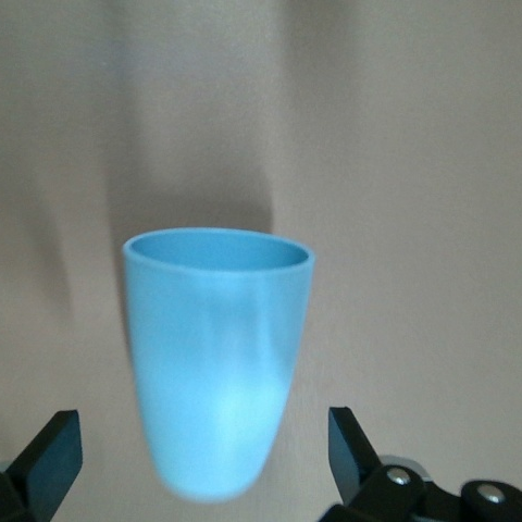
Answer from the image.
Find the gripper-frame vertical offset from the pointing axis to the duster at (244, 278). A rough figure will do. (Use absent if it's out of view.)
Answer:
absent
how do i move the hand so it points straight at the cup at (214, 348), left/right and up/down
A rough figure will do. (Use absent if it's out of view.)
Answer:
Right 0.00 metres; up 0.02 metres
